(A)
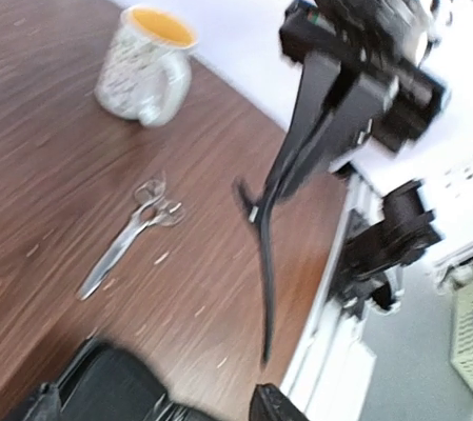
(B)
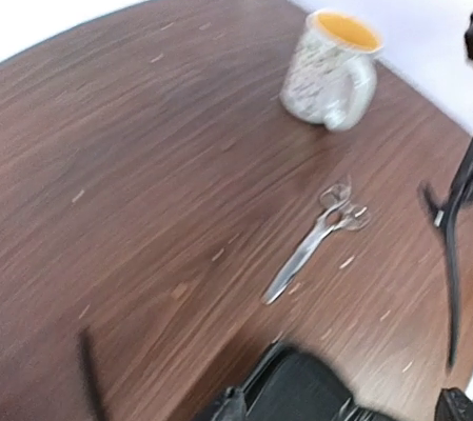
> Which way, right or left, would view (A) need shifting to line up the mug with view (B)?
right
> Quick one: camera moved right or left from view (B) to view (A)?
right
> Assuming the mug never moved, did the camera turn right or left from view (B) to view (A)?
right
